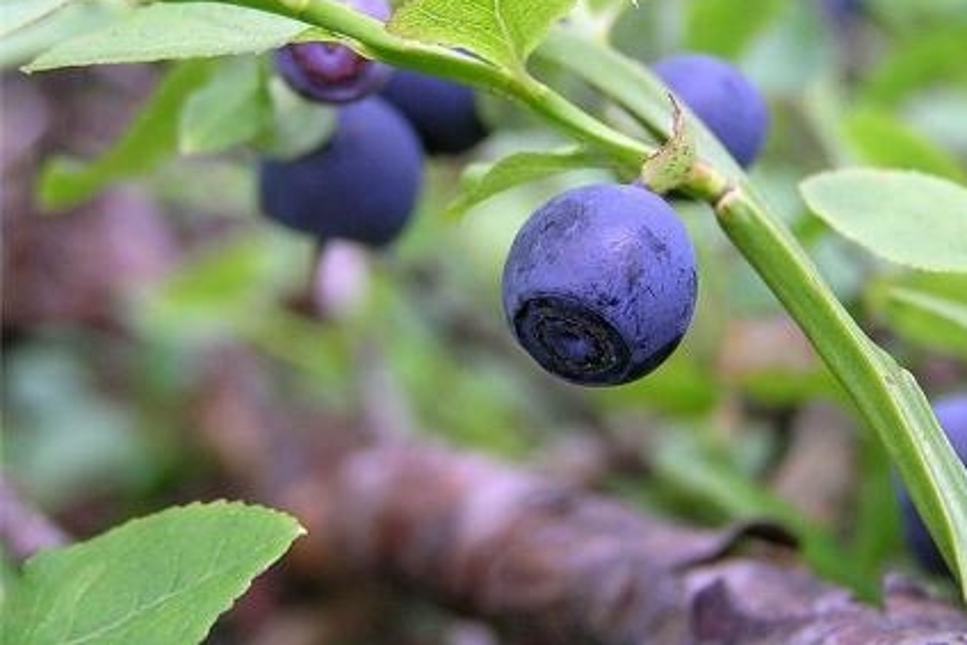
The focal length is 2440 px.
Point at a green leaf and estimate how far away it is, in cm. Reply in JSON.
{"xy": [174, 35], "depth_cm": 9.4}
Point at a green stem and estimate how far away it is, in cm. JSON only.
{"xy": [797, 297], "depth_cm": 9.5}
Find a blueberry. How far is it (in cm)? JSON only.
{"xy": [600, 283], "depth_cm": 9.2}
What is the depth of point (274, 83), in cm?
11.5
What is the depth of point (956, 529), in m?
0.090
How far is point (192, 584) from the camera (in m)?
0.096
